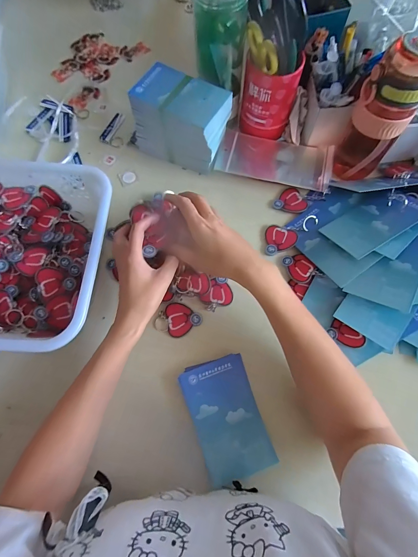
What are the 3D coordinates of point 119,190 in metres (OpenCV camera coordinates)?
(-0.157, -0.154, 0.488)

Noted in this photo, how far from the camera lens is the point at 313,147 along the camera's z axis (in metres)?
0.497

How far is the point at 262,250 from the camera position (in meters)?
0.447

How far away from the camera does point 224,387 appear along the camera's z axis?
14.37 inches

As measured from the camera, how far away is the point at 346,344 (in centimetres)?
38.2

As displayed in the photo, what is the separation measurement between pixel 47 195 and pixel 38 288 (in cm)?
15.9

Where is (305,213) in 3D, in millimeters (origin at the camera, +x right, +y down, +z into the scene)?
(158, -107, 457)

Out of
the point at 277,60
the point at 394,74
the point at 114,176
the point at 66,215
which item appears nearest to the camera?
the point at 394,74

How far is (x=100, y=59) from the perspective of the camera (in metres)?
0.604

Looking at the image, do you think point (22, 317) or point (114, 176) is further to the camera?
point (114, 176)

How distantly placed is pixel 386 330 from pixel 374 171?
0.291m

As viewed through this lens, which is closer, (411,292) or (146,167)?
(411,292)

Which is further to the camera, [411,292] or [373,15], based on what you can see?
[373,15]

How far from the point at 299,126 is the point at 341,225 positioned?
21.1cm

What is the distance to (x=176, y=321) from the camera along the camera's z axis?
40.7cm

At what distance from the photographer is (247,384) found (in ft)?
1.210

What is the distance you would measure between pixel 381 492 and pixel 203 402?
0.200m

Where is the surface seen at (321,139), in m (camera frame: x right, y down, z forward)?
(0.198, -0.245, 0.489)

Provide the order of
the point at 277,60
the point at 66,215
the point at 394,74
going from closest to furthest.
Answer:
1. the point at 394,74
2. the point at 277,60
3. the point at 66,215

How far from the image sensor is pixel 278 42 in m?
0.373

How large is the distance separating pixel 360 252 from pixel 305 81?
31.7 centimetres

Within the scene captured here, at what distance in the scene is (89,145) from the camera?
521 mm

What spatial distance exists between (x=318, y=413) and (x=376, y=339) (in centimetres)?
13.1
